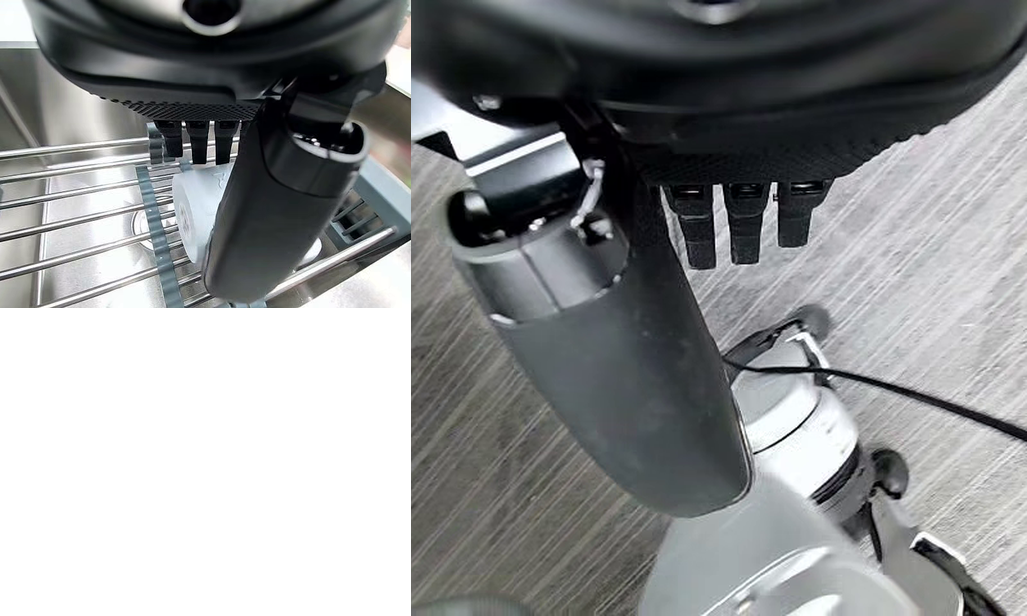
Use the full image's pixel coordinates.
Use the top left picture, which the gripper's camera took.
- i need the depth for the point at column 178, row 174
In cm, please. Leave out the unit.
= 15.3
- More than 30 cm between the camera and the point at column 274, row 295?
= no
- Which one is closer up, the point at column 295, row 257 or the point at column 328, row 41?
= point at column 328, row 41
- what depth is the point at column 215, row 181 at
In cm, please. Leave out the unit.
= 14.6
